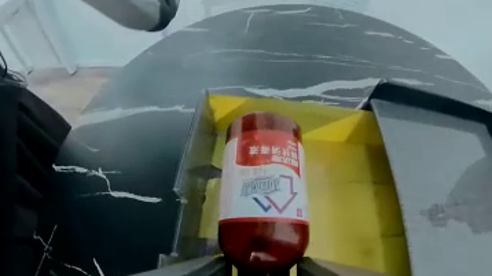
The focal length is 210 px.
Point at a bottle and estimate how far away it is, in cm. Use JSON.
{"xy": [264, 219], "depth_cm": 9.7}
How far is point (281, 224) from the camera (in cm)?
9.8
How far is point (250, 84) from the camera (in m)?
0.233
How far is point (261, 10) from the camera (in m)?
0.345
